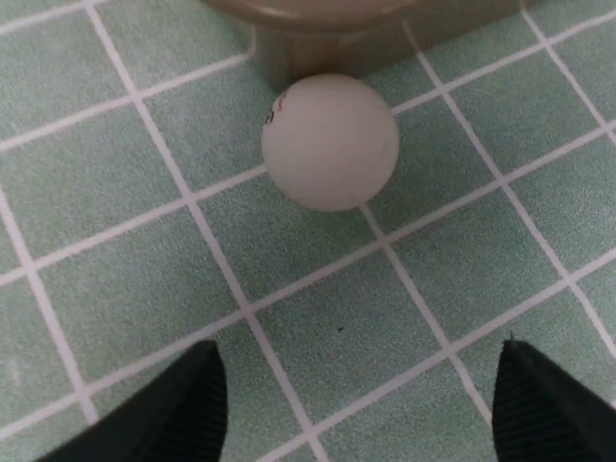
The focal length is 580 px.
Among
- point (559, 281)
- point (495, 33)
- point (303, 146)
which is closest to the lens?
point (303, 146)

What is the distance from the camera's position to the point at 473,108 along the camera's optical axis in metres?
0.21

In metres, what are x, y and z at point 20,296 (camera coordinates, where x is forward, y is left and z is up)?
(0.170, 0.081, -0.019)

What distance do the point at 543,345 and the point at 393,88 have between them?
101 mm

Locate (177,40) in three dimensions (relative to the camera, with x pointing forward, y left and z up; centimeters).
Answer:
(20.5, 4.5, 6.6)

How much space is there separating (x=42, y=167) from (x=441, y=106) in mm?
133

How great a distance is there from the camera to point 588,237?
0.634ft

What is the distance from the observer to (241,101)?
0.653 feet

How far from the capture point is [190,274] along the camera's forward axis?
0.18 meters

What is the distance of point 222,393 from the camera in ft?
0.38

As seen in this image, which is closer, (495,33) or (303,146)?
(303,146)

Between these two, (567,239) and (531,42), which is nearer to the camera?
(567,239)

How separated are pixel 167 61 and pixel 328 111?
73mm

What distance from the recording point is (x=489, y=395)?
17.2 cm

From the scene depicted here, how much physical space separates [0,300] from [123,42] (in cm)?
9.3

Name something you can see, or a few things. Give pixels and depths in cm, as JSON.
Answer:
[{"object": "loose ball", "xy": [330, 140], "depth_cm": 15.7}]

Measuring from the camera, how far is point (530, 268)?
0.614 feet

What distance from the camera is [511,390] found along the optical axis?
10.5 centimetres
